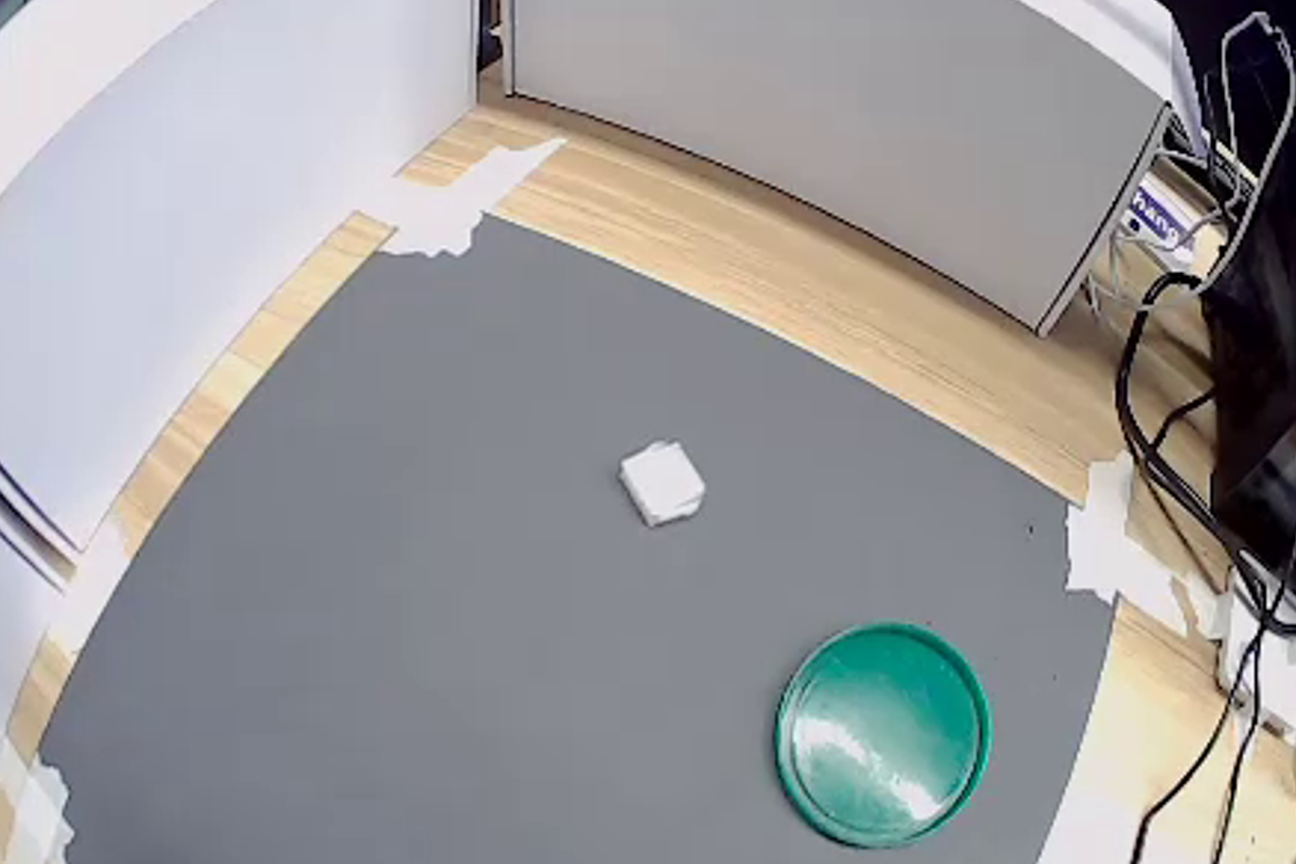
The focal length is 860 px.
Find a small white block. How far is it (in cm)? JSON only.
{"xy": [664, 480], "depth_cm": 32.2}
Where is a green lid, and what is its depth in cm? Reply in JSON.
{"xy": [880, 714], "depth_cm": 29.1}
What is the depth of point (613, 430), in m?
0.34
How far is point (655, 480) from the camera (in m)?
0.32
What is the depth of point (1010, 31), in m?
0.24
